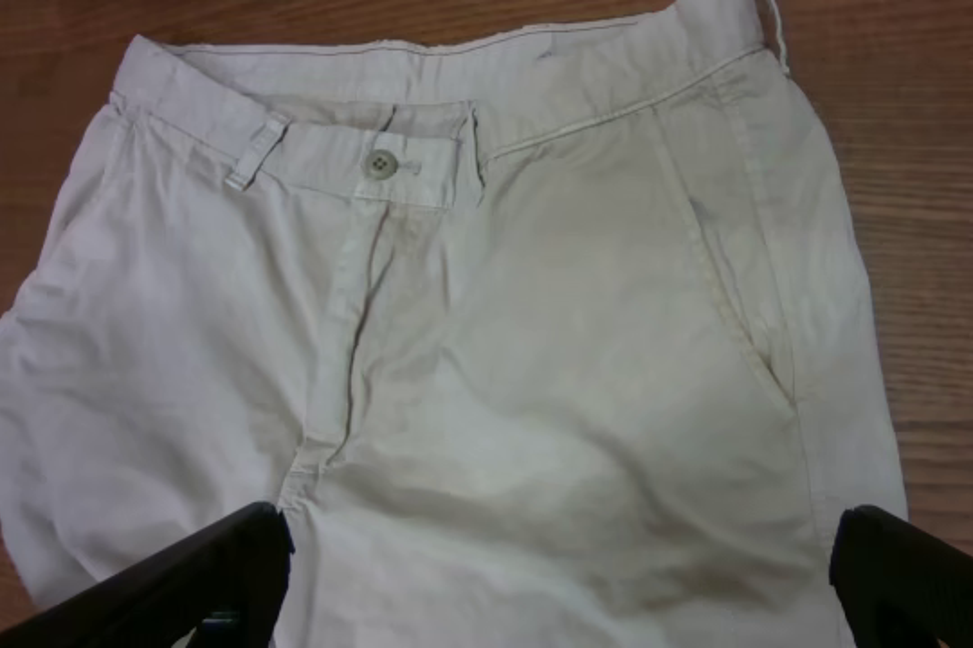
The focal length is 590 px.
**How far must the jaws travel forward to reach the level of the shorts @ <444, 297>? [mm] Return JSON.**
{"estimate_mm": 225}

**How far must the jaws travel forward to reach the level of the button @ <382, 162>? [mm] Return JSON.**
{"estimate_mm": 278}

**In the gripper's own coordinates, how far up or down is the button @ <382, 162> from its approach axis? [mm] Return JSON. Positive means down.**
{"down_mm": -14}

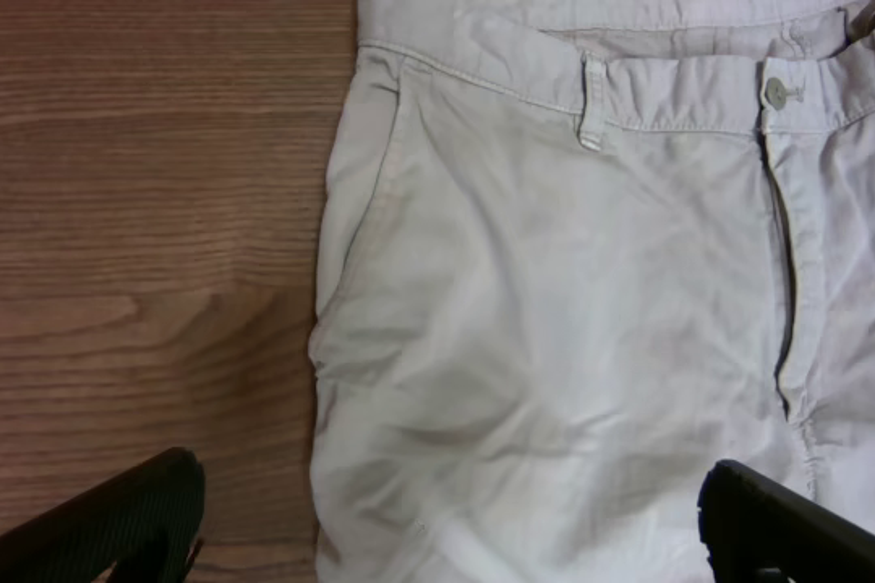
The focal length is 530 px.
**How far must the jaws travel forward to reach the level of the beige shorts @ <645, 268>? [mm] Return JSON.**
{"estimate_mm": 190}

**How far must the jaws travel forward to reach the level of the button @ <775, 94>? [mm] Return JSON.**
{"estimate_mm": 244}

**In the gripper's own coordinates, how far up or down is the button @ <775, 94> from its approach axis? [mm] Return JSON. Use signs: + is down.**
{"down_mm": -43}

